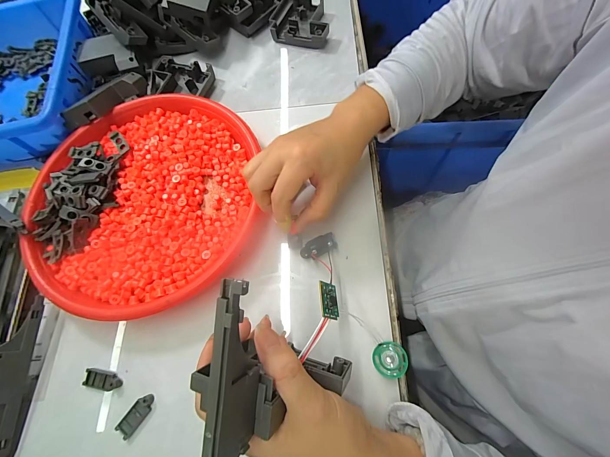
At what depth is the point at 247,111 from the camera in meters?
0.362

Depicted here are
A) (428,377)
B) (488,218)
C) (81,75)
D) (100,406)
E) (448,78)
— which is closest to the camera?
(488,218)

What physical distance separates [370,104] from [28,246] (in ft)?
1.180

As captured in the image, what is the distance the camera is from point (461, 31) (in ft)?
0.928

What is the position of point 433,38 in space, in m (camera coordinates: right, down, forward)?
(0.130, -0.192, 0.287)

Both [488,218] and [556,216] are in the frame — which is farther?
[488,218]

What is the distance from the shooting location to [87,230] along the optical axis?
0.972ft

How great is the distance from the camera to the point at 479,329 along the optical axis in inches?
8.92

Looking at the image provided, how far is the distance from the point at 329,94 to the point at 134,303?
318 millimetres

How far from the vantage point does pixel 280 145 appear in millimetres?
241

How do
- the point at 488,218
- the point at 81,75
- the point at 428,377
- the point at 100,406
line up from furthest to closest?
1. the point at 81,75
2. the point at 428,377
3. the point at 100,406
4. the point at 488,218

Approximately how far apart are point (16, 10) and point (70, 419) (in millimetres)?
545

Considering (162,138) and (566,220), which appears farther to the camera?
(162,138)

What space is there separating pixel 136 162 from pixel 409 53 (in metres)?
0.318

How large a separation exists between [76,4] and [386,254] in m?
0.540

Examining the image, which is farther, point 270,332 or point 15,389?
point 15,389

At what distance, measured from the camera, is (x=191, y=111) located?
338mm

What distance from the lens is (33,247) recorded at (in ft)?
0.926

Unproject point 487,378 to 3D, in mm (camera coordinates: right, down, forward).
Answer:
(159, 131, 249)

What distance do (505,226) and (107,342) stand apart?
1.147ft

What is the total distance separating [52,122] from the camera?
1.056 feet

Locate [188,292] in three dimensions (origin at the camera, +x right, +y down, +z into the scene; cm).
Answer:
(-10.4, 5.7, 25.2)

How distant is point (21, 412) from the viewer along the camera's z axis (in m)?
0.258
